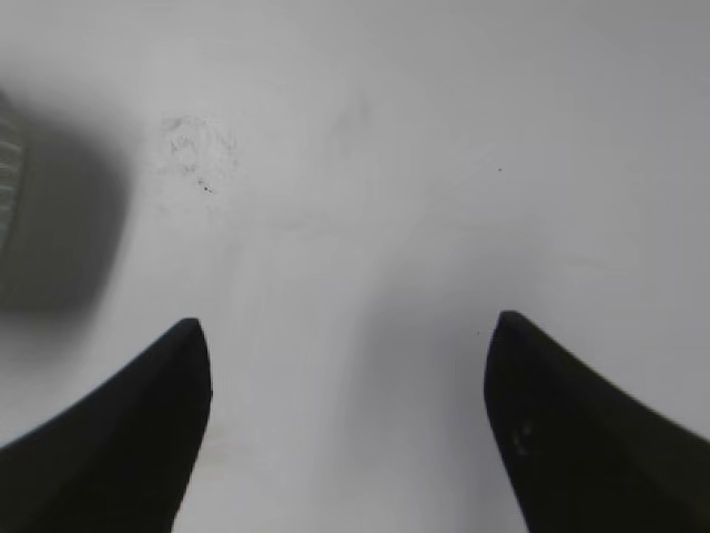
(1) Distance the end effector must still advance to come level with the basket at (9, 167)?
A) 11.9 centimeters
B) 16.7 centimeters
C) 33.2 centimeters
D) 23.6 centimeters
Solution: D)
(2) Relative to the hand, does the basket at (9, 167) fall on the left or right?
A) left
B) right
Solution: A)
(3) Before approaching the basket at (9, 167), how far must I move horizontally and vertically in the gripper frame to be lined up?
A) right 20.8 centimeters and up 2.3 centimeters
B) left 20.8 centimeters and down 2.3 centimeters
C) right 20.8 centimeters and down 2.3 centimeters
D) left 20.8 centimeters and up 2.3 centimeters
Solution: B)
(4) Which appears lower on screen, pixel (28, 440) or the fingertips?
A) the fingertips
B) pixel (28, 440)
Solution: B)
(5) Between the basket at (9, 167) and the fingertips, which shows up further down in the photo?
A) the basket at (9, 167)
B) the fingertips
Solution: B)
